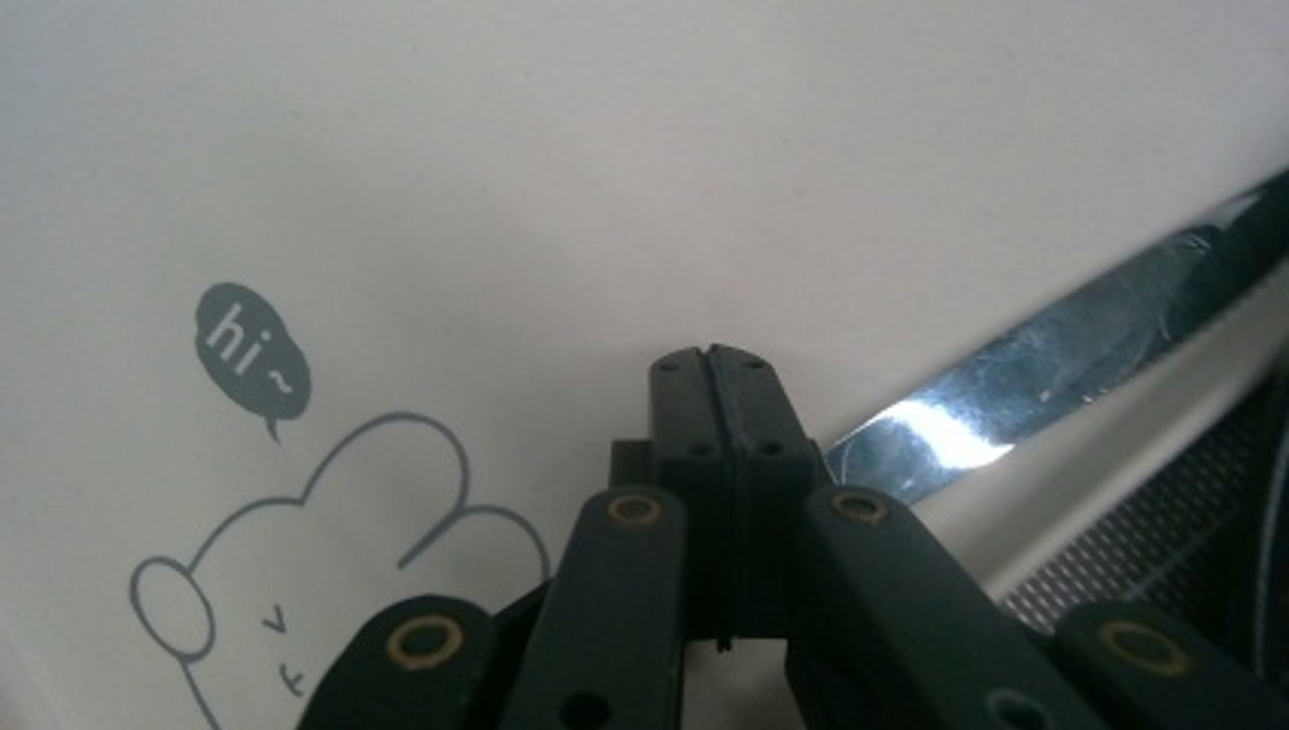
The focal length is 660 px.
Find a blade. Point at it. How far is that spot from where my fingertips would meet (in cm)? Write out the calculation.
Where the fingertips would meet: at (695, 403), depth ~ 11.2 cm
Blade: at (1117, 326), depth ~ 10.3 cm
Forward = object depth - fingertip depth = 10.3 - 11.2 = -0.9 cm
Right of the fingertips ~ 6.6 cm
Down from the fingertips ~ -1.2 cm
Straight-line distance = sqrt(forward**2 + right**2 + down**2) = sqrt((-0.9)**2 + 6.6**2 + (-1.2)**2) = 6.8 cm
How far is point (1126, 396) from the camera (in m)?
0.10
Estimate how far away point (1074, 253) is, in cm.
10.6
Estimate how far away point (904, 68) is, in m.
0.11
